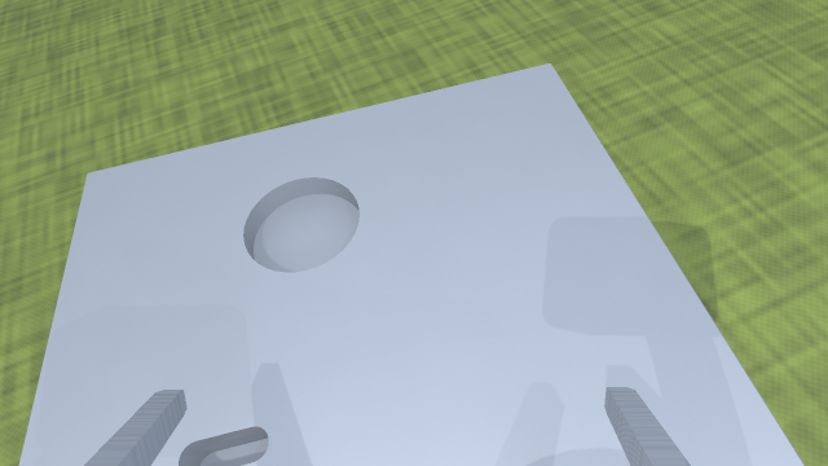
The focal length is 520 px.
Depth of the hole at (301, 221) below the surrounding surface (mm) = 9
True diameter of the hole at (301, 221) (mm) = 39
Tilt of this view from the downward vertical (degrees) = 37
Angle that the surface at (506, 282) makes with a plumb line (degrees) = 90
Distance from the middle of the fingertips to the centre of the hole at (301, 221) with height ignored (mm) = 75
